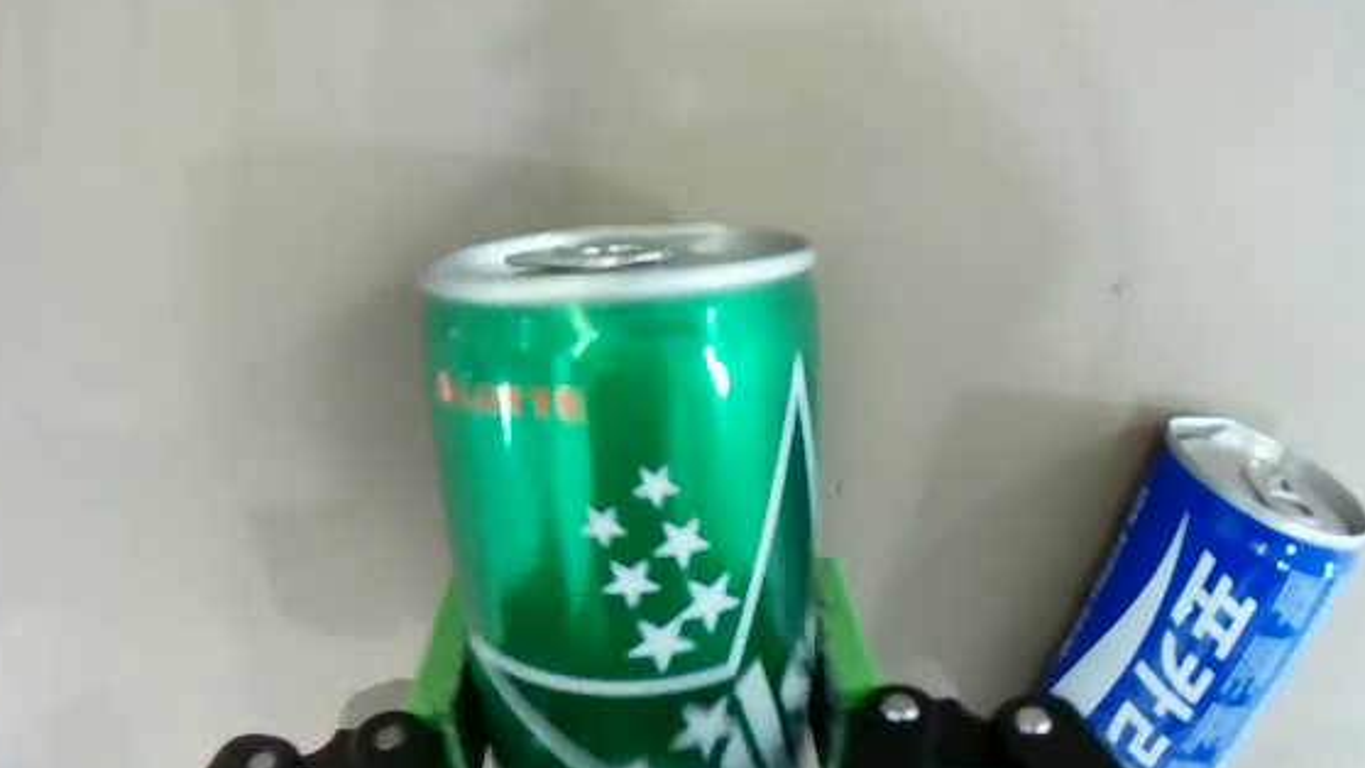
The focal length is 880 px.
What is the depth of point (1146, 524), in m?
0.156
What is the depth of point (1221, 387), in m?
0.166
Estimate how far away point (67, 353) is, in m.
0.134
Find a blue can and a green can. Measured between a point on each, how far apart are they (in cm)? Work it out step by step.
Blue can: pixel (1170, 668), depth ≈ 14.5 cm
Green can: pixel (620, 558), depth ≈ 10.7 cm
Difference across the image ≈ 11.0 cm
Depth difference = 14.5 − 10.7 = 3.8 cm
Total distance = √(difference across the image² + depth difference²) = √(11.0² + 3.8²) = 11.6 cm
